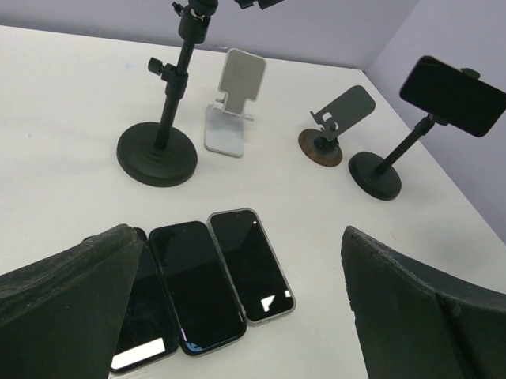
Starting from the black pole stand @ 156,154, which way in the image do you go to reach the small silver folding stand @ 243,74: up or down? Up.
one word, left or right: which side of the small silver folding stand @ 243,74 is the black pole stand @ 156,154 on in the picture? Left.
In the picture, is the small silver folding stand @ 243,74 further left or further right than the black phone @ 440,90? Left.
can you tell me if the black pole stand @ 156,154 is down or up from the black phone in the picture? Down.
